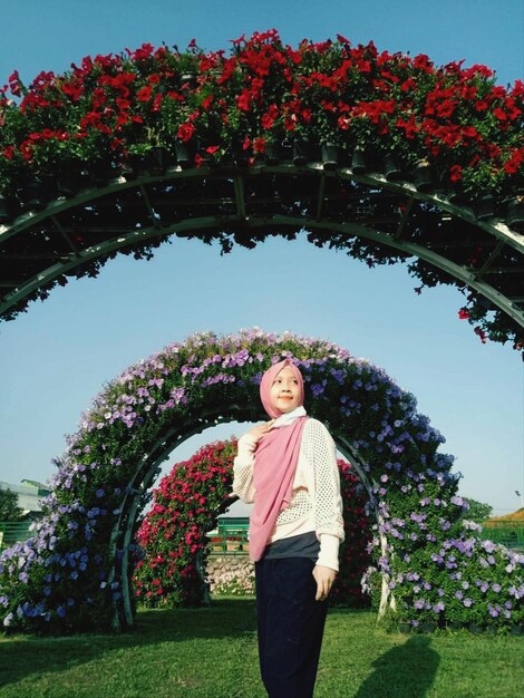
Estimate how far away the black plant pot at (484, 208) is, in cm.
405.1
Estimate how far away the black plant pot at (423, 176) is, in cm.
406.6
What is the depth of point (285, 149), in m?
4.148
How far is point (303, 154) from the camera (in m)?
4.066
